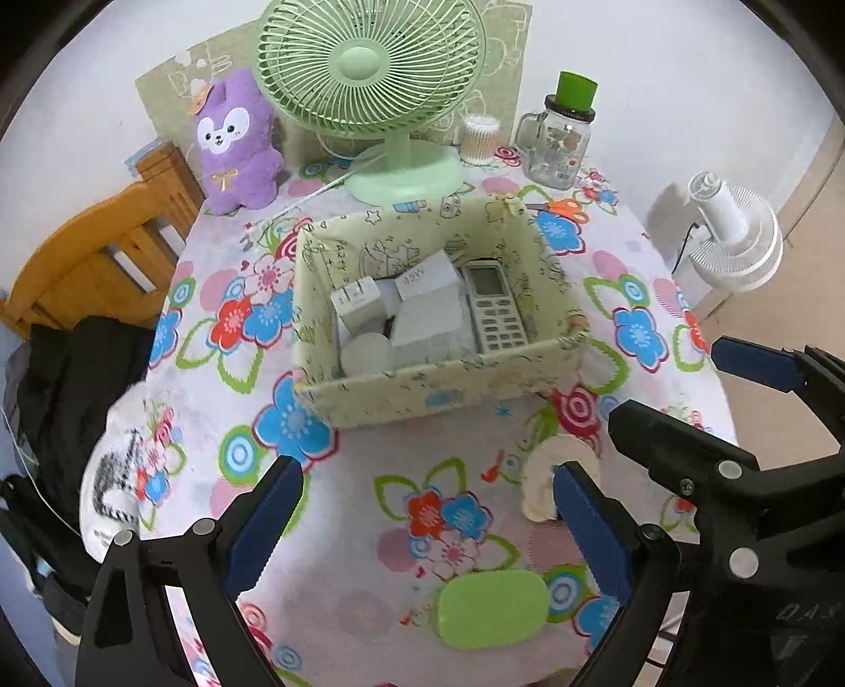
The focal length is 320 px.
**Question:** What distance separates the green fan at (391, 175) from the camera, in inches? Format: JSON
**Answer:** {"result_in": 15.0}

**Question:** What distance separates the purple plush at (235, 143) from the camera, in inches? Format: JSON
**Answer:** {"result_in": 11.8}

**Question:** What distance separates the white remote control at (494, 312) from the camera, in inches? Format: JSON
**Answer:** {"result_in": 11.2}

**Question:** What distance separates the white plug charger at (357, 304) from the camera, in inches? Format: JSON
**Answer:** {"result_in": 10.2}

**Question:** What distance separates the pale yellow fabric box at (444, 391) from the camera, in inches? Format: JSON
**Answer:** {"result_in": 8.4}

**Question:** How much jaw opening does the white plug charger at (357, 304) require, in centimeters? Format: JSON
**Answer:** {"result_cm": 4.0}

